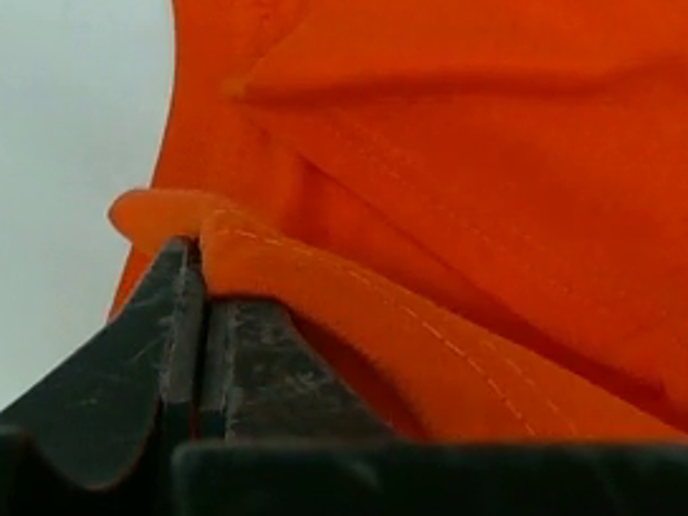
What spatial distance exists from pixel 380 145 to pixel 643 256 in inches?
2.83

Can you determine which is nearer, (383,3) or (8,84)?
(383,3)

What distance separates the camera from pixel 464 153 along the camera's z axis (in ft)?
0.853

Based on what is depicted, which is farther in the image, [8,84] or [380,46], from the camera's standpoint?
[8,84]

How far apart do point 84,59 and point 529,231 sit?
145mm

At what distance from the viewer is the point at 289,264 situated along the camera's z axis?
133 mm

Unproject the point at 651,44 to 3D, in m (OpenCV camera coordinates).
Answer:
(0.075, -0.053, 0.245)

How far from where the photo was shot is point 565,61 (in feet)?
0.816

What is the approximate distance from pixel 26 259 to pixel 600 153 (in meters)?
0.172

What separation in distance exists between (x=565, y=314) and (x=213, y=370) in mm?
170

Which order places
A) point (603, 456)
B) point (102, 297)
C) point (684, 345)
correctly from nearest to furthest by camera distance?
point (603, 456) < point (684, 345) < point (102, 297)

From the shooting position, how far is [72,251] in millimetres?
297

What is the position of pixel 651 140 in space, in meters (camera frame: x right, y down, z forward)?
(0.075, -0.029, 0.246)

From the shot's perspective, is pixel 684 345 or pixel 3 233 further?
pixel 3 233

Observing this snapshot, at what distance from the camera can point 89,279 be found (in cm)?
29.5

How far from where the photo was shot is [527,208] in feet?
0.841

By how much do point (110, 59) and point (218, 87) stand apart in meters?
0.042

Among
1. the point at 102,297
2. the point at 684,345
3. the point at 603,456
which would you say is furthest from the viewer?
the point at 102,297

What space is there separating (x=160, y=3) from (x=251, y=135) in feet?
0.177

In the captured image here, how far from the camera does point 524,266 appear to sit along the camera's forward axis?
0.841 ft

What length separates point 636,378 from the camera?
24.8 centimetres

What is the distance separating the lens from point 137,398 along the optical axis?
0.289 ft

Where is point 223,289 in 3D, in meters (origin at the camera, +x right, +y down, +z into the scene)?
(-0.015, 0.004, 0.121)
